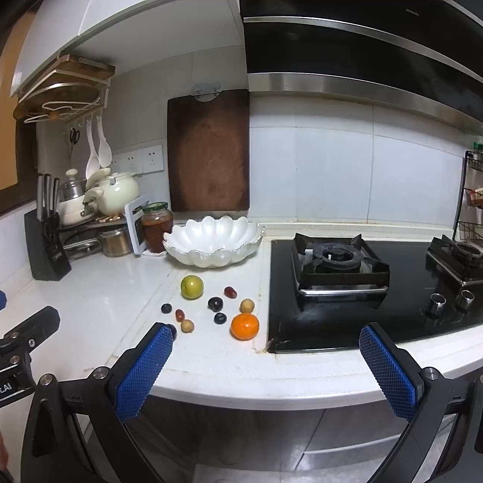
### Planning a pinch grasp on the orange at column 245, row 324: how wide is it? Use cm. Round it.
5 cm

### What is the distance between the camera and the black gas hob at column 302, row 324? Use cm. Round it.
37 cm

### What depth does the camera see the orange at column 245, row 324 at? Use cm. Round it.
34 cm

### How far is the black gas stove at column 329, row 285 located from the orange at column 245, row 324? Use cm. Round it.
20 cm

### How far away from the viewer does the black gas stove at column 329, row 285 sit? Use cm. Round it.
45 cm

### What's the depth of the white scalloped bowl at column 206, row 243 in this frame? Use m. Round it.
0.70 m

